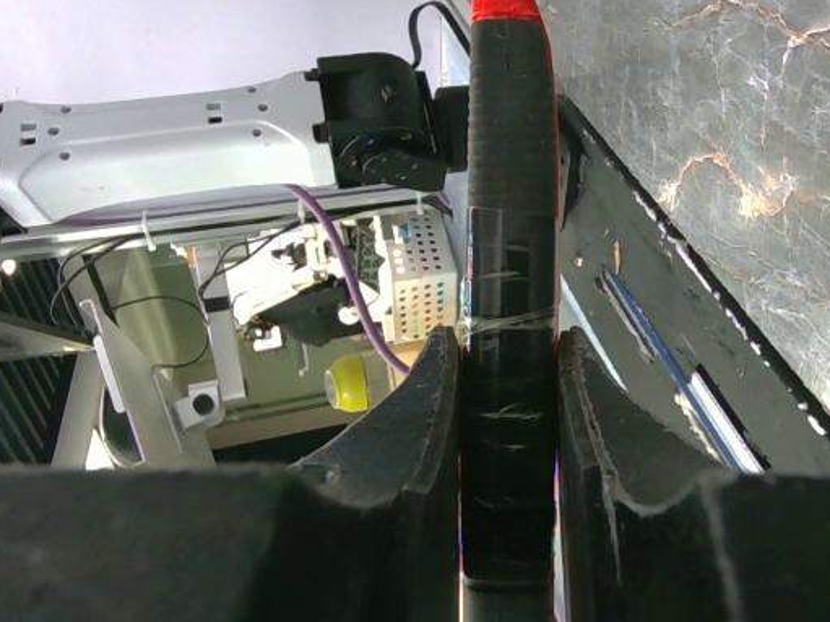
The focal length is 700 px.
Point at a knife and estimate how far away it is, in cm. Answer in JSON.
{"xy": [509, 161], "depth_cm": 12.7}
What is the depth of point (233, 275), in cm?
85.0
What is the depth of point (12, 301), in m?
0.779
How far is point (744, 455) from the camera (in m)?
0.310
